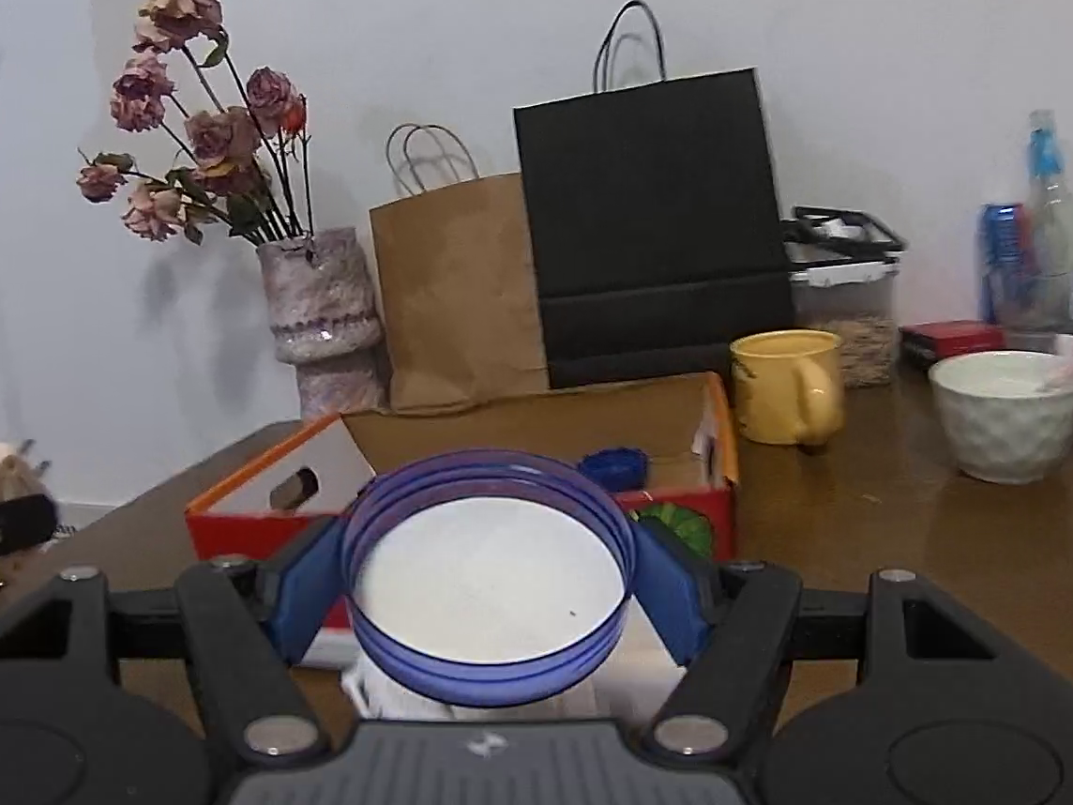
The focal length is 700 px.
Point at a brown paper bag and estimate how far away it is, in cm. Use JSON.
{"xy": [453, 250], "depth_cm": 77.9}
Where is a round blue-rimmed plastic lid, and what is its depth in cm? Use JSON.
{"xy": [417, 486], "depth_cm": 14.6}
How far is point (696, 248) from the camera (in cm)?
64.5
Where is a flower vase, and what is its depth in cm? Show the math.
Position in the image: (318, 287)
Edge pixels: (272, 333), (377, 313)
Apparent span = √((377 - 272)² + (333 - 313)²) = 107 px
Physical span ≈ 12.8 cm
Depth = focal length × physical span / apparent span = 700 × 12.8 / 107 = 83.7 cm
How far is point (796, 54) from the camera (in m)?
0.664
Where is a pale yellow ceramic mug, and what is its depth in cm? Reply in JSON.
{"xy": [787, 376], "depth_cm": 51.6}
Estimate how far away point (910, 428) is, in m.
0.501
